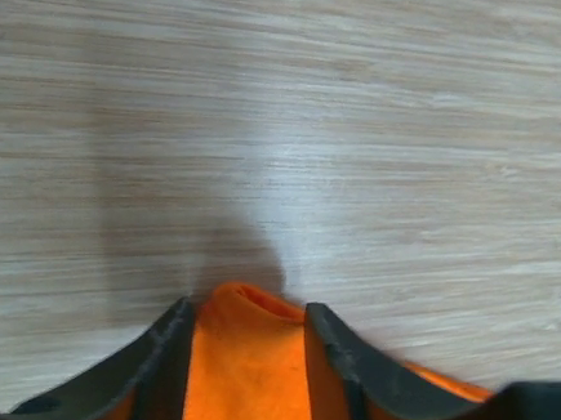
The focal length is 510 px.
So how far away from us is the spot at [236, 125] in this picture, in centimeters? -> About 13.8 cm.
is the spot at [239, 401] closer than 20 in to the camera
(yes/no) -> Yes.
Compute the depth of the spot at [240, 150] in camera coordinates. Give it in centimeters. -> About 14.0 cm.
